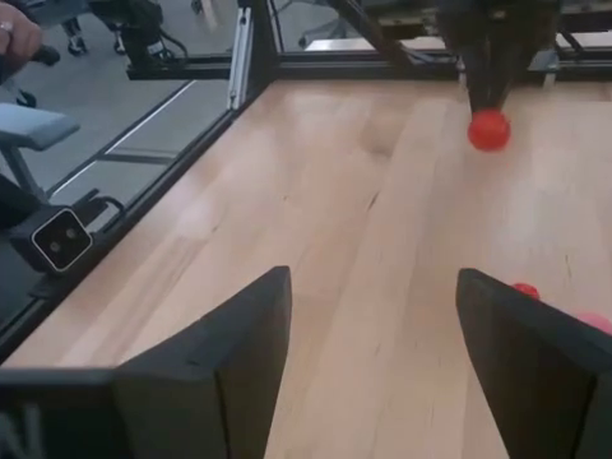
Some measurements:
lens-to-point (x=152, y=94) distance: 3.20 m.
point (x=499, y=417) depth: 0.08 m.
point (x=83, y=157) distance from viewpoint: 2.55 m.
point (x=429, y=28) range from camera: 0.30 m.
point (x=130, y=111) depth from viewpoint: 2.99 m.
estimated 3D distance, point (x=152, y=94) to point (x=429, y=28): 3.27 m.
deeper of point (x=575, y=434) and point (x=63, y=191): Point (x=63, y=191).
